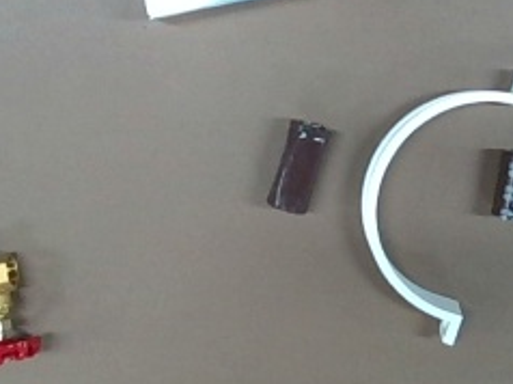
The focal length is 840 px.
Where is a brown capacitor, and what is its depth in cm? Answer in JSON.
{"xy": [302, 169], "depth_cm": 57.1}
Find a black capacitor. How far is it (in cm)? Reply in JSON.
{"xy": [511, 182], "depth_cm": 57.2}
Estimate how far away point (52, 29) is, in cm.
58.2
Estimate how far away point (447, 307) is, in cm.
58.8
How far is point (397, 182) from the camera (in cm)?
59.9
